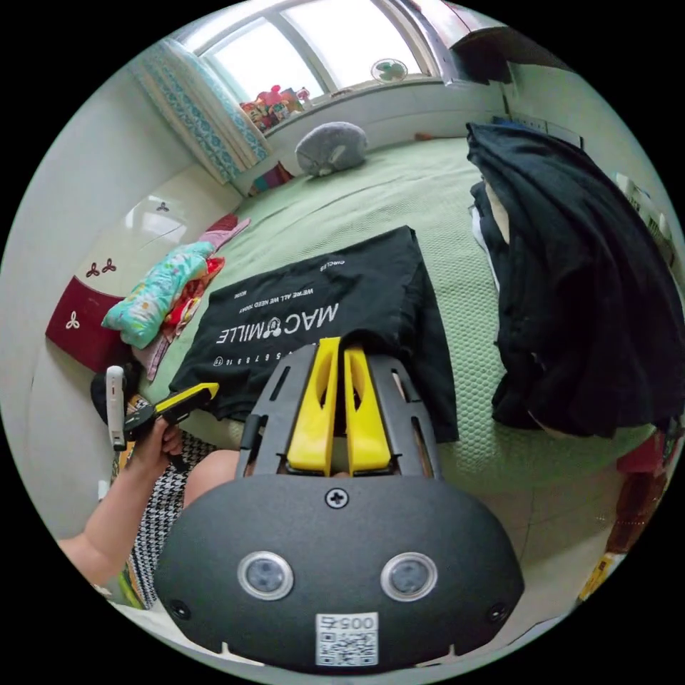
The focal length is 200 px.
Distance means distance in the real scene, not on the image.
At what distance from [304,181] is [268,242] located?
0.78m

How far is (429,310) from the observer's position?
239 mm

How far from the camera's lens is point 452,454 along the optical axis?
0.17 meters

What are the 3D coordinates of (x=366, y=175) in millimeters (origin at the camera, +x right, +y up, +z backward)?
(93, 718, -653)

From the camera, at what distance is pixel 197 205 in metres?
0.93

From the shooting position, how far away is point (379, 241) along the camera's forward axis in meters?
0.33

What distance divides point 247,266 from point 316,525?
669mm

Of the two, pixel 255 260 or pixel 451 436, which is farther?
pixel 255 260

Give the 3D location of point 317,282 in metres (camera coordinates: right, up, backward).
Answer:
(-0.050, 0.122, -0.364)

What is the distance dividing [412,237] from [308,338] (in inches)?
9.05

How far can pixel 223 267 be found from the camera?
0.70 meters

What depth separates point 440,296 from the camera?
0.818 feet

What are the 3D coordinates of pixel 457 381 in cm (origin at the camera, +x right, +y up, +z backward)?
(12.3, -3.8, -19.5)

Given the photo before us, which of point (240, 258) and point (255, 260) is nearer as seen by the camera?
point (255, 260)

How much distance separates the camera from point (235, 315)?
0.42 m

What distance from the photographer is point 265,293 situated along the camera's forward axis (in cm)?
41.4

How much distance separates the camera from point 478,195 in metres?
0.23

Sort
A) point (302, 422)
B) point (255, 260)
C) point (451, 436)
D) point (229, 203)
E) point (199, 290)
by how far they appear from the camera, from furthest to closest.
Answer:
point (229, 203) > point (199, 290) > point (255, 260) > point (451, 436) > point (302, 422)

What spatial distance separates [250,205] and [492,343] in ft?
5.46

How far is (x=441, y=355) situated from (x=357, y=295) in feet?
0.50

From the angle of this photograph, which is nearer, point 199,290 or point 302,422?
point 302,422

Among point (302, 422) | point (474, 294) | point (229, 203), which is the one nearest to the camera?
point (302, 422)

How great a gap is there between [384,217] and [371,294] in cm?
25.4
